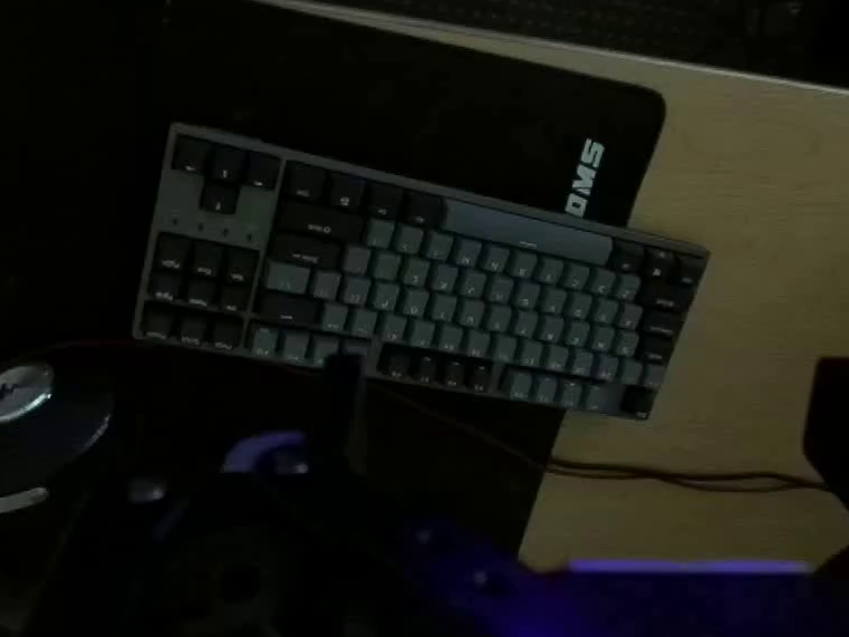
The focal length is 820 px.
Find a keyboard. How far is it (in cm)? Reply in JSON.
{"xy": [500, 300], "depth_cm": 53.5}
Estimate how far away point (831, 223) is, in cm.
59.4
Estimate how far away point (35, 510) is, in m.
0.543
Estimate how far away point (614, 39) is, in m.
1.332
